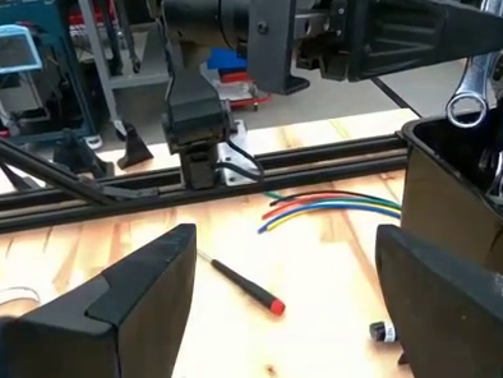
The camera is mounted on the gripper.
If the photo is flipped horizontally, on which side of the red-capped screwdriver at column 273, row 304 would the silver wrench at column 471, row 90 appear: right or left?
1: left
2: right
1
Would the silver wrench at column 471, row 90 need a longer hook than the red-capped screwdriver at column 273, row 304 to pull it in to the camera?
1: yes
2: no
2
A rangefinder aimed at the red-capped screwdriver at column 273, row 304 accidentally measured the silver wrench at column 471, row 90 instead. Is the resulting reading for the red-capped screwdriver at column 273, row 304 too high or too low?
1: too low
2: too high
1
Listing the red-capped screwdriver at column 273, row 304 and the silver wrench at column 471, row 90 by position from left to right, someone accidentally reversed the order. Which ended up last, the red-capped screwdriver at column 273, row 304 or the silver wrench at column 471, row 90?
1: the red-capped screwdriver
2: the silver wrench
1
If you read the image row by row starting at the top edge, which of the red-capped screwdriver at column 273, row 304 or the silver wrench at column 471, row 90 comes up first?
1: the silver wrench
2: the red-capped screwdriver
1
